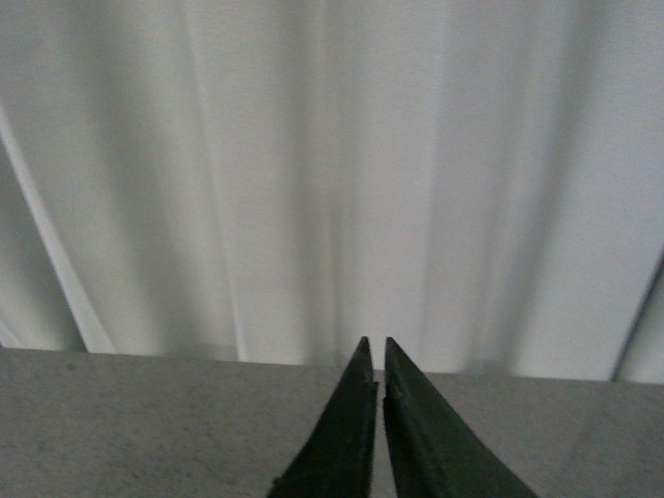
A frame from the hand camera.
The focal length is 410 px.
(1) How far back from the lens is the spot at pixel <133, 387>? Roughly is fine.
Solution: It's about 490 millimeters away.
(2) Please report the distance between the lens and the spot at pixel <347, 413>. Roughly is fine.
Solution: About 72 millimeters.
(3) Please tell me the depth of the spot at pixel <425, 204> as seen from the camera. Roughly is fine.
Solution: Maybe 372 millimeters.
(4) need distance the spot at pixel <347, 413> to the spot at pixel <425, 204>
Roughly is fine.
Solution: It's about 320 millimeters.
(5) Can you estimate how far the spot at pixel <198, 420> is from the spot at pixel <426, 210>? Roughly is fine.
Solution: Approximately 329 millimeters.
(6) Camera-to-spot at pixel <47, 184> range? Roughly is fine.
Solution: Around 405 millimeters.
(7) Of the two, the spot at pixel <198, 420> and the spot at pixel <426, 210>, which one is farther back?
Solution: It's the spot at pixel <198, 420>.
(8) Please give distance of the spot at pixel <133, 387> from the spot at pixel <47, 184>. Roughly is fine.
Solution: Around 248 millimeters, point to point.
